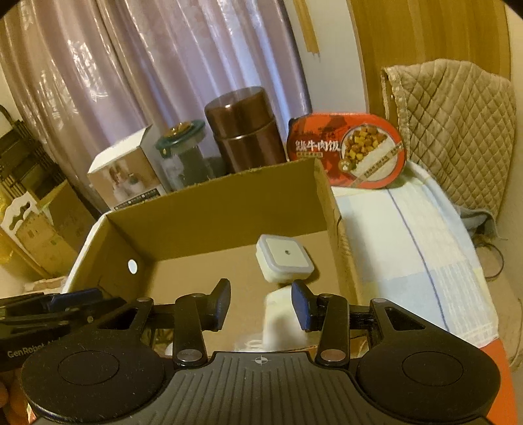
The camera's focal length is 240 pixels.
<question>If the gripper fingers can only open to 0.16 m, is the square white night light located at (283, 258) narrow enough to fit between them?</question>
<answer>Yep</answer>
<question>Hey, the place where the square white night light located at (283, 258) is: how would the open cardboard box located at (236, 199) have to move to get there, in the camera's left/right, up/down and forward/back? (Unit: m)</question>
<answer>Right 0.059 m, down 0.073 m, back 0.024 m</answer>
